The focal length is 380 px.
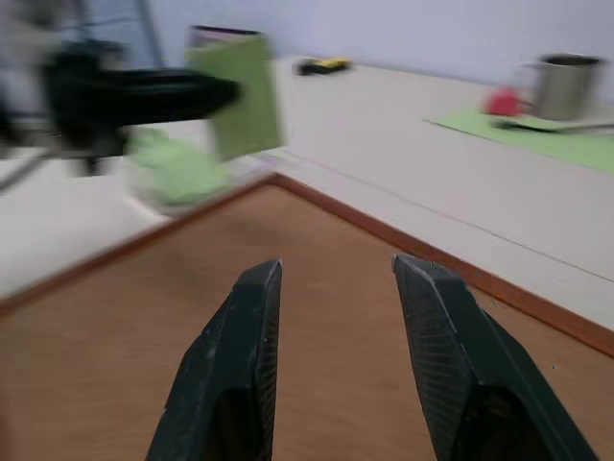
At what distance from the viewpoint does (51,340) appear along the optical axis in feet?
0.788

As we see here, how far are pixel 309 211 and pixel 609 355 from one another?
22.8 cm

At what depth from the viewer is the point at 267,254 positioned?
29.6 centimetres

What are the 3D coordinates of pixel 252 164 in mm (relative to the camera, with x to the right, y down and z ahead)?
(-54, -74, 418)

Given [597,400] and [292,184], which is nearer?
[597,400]

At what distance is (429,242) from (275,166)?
0.630ft

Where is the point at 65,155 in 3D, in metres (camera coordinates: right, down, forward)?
(-0.128, -0.042, 0.202)

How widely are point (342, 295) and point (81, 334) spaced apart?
0.172 meters

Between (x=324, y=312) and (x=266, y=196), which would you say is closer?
(x=324, y=312)

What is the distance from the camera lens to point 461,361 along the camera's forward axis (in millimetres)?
61

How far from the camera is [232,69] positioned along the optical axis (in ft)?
0.717

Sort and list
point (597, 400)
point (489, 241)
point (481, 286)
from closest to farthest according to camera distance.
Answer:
point (597, 400) < point (481, 286) < point (489, 241)

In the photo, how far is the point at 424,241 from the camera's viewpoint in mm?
294

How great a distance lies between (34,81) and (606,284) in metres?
0.356

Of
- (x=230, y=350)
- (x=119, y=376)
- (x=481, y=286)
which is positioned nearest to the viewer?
(x=230, y=350)

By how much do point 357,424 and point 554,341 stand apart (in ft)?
0.411

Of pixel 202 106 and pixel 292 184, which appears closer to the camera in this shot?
pixel 202 106

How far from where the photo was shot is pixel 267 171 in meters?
0.404

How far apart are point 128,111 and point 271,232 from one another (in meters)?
0.155

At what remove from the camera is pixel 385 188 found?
1.184ft

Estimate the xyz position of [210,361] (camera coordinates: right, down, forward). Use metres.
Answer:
(-0.015, 0.021, 0.061)

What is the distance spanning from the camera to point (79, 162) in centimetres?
21.0

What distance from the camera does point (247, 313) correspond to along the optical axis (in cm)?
7.0
